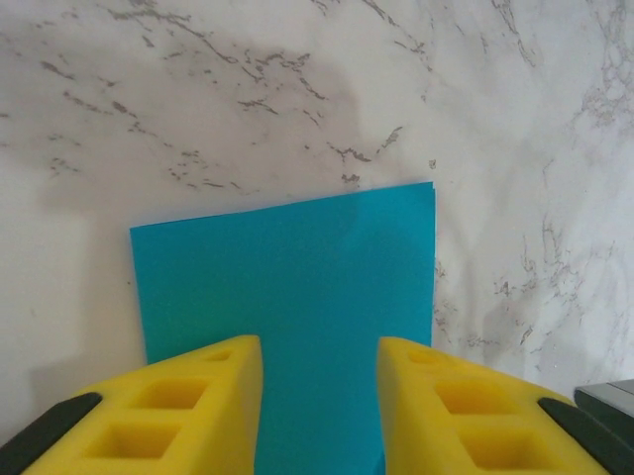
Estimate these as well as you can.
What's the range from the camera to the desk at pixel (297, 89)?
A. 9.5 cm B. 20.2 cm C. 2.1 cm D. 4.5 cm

A.

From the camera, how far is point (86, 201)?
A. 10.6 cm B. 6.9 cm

B.

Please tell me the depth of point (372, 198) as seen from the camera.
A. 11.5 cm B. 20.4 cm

A.

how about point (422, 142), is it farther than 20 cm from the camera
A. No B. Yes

A.

